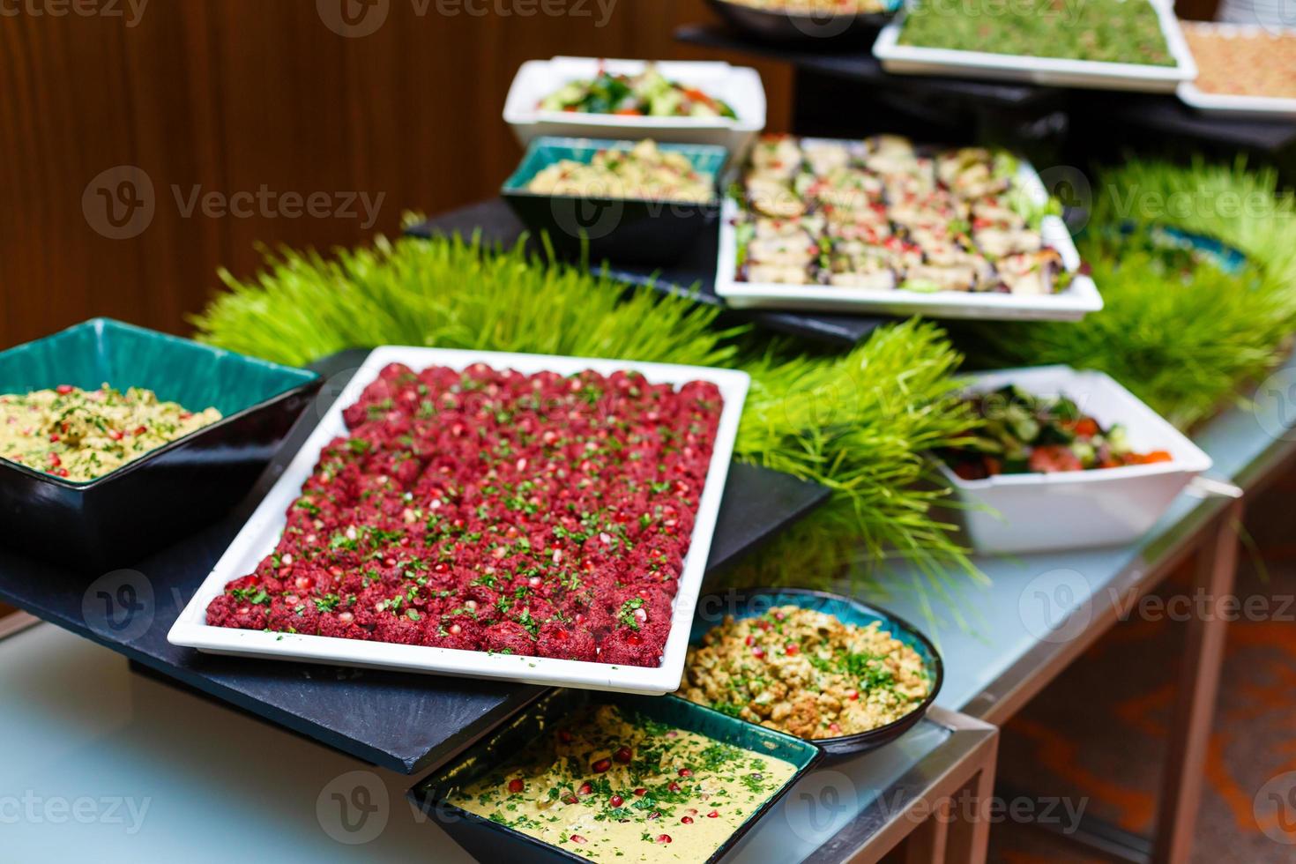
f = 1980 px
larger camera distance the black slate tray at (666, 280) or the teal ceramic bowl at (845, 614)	the black slate tray
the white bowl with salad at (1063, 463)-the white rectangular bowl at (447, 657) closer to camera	the white rectangular bowl
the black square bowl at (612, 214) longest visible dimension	0.21 metres
